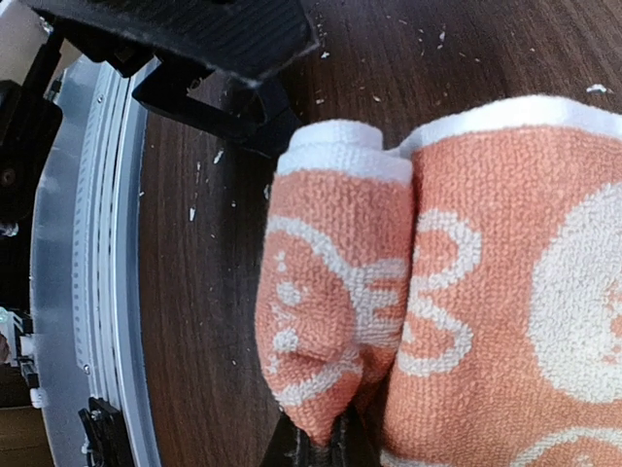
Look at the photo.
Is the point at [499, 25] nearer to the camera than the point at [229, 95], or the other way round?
point at [499, 25]
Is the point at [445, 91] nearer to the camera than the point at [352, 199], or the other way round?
point at [352, 199]
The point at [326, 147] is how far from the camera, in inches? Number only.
2.9
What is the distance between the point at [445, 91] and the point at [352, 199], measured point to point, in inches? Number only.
2.3
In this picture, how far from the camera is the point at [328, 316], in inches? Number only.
2.8
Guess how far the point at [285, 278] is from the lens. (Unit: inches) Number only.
3.0
